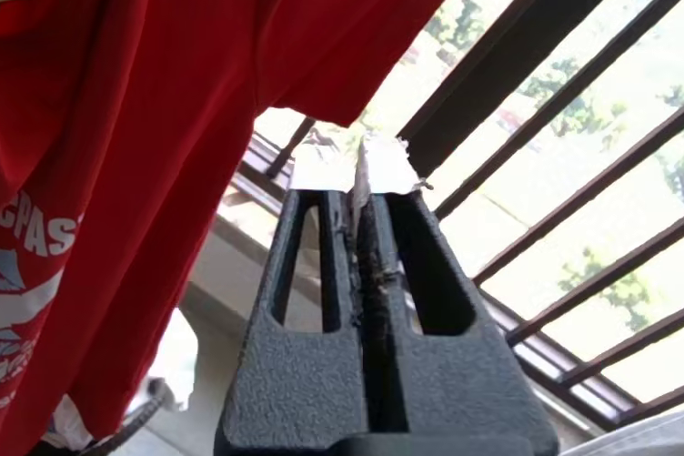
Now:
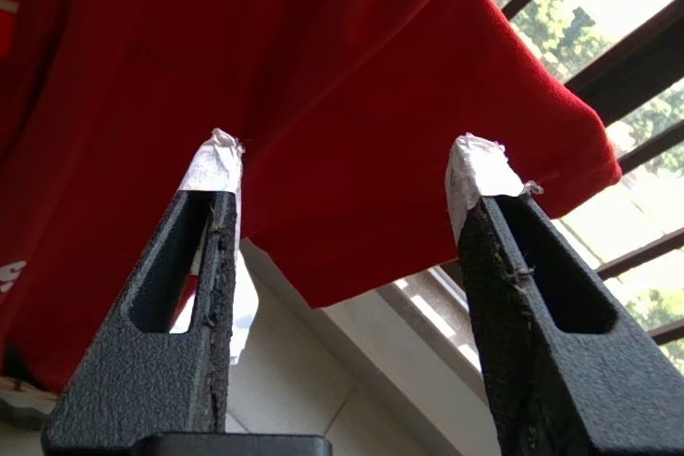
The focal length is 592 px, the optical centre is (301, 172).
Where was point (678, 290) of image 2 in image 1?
[604, 242]
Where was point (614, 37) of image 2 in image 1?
[494, 17]
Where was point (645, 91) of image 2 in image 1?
[536, 63]
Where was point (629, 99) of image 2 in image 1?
[524, 73]
